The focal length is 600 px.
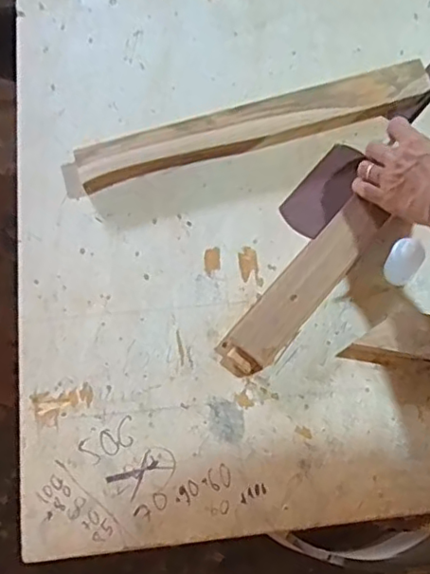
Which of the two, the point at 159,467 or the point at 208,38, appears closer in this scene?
the point at 159,467

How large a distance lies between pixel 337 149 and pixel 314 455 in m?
0.348

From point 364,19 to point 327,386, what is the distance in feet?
1.538

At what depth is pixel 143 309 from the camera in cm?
64.8

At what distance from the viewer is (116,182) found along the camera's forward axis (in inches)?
27.63

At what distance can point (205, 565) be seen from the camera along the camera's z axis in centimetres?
137.2

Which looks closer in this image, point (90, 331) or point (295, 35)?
point (90, 331)

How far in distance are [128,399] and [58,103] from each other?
360 millimetres

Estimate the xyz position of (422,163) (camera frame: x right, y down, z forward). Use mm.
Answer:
(200, -116, 584)

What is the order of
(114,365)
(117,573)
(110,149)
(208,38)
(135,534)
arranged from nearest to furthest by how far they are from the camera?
(135,534) < (114,365) < (110,149) < (208,38) < (117,573)

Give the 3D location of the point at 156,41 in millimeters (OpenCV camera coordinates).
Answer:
(-66, -288, 780)

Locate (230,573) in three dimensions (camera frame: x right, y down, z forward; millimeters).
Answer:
(35, 680, 1356)

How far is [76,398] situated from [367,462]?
0.987 feet

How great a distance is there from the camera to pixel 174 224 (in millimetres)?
683

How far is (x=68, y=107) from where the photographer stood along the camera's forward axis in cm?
74.9

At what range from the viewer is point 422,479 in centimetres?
56.0

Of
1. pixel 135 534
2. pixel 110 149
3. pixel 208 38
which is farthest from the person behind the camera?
pixel 208 38

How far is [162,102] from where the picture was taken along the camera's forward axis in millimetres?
749

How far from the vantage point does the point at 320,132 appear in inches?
27.84

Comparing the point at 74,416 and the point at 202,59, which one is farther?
the point at 202,59

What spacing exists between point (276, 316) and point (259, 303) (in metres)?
0.026

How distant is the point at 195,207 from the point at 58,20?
0.304 metres

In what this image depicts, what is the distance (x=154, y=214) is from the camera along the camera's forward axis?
68.9 cm
